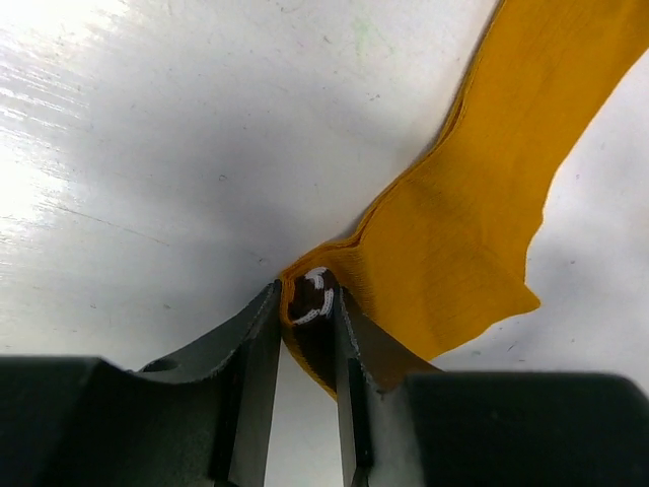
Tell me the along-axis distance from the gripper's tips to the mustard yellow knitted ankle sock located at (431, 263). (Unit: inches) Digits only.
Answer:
0.9
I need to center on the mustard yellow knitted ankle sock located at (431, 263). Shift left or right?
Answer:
right
